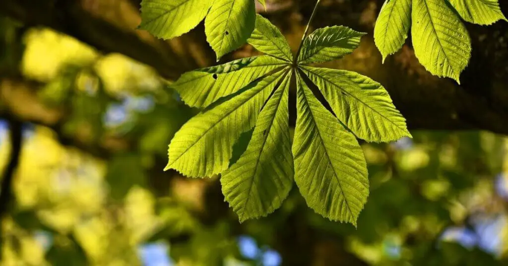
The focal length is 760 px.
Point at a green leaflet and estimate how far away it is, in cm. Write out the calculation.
Location: (327, 161)
Edges: (298, 77), (353, 224)
Apparent size = sqrt((353 - 298)^2 + (224 - 77)^2) = 157 px
True size ≈ 13.9 cm
Depth = focal length * true size / apparent size = 760 * 13.9 / 157 = 67.3 cm
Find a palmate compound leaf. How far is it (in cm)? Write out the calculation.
Location: (270, 138)
Edges: (182, 128), (408, 132)
Apparent size = sqrt((408 - 182)^2 + (132 - 128)^2) = 226 px
True size ≈ 20.1 cm
Depth = focal length * true size / apparent size = 760 * 20.1 / 226 = 67.6 cm
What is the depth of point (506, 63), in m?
0.84
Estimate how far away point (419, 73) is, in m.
0.87
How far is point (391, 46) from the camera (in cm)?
67.9
